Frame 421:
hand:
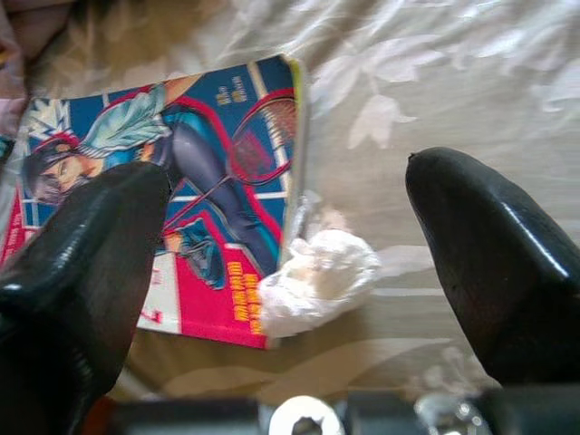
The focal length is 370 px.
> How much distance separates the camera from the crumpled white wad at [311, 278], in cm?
about 15.3 centimetres
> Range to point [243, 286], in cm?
about 17.7 centimetres
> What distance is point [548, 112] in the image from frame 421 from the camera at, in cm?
about 16.8 centimetres
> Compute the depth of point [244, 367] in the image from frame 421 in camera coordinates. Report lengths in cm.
about 19.2 centimetres
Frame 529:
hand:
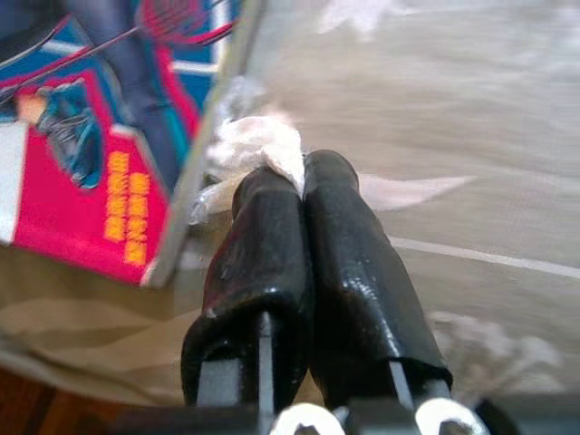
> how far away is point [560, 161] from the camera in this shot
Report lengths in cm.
about 12.0 centimetres
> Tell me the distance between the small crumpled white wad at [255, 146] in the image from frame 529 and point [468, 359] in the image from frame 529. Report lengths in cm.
about 9.5 centimetres
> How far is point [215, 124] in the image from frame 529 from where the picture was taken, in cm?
about 11.8 centimetres
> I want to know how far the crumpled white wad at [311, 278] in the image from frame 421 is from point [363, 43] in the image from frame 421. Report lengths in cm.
about 14.2 centimetres
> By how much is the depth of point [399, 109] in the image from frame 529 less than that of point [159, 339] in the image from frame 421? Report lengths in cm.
8.0 centimetres
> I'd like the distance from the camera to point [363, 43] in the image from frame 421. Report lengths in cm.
about 21.0 centimetres
